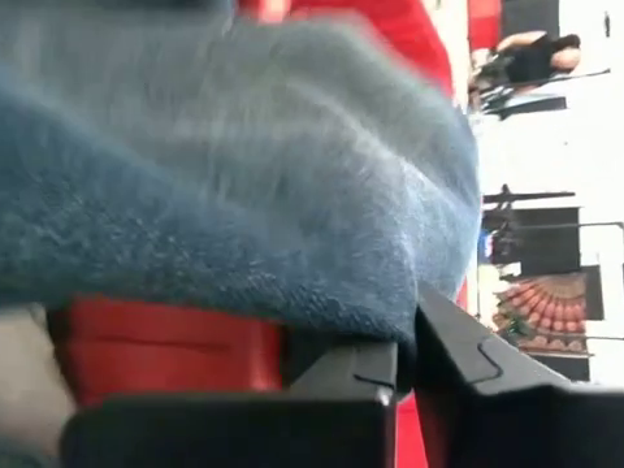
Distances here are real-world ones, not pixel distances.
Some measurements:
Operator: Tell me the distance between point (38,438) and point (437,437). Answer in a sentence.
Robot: The real-world distance between point (38,438) and point (437,437) is approximately 24.3 cm.
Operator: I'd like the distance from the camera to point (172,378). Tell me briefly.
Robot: The depth of point (172,378) is 23.3 cm.
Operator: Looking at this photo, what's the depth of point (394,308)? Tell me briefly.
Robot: The photo places point (394,308) at a depth of 8.1 cm.
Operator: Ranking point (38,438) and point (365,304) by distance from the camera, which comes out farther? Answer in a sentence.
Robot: Between point (365,304) and point (38,438), the one that lies farther from the camera is point (38,438).
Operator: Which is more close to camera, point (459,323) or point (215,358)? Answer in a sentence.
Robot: When point (459,323) and point (215,358) are compared by distance to the camera, the closer is point (459,323).
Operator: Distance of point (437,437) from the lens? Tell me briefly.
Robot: The distance between the lens and point (437,437) is 7.1 cm.
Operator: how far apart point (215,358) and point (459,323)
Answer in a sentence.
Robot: Measured point to point, point (215,358) and point (459,323) are 16.9 cm apart.
